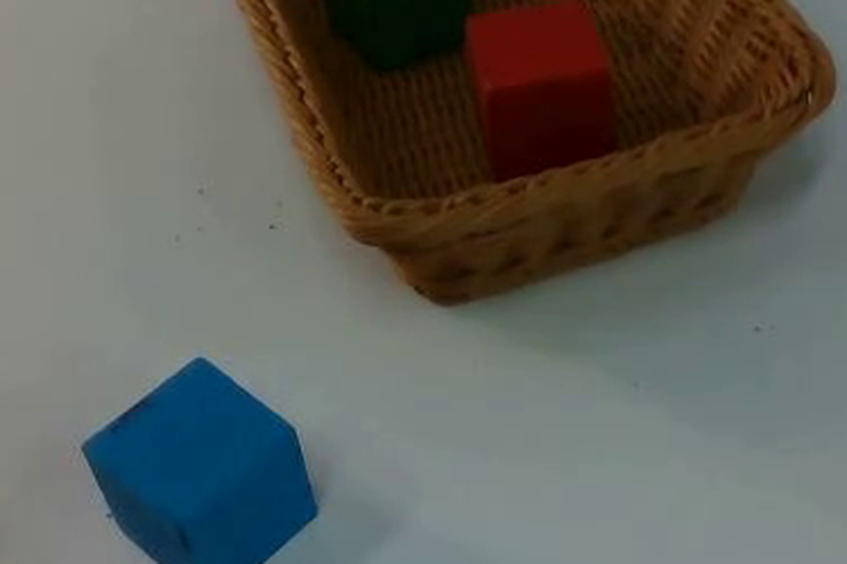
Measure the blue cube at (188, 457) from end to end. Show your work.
Physical span ≈ 6.7 cm
Opposite edges: (140, 400), (272, 556)
Span in the image = √((272 - 140)² + (556 - 400)²) = 204 px
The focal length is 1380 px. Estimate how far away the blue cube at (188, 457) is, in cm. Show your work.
Depth = focal length × physical span / span in the image = 1380 × 6.7 / 204 = 45.3 cm
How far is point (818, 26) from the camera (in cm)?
62.5
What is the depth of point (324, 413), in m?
0.499
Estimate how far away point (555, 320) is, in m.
0.521
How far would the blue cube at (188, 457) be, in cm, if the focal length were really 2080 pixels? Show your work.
Depth = focal length × physical span / span in the image = 2080 × 6.7 / 204 = 68.3 cm
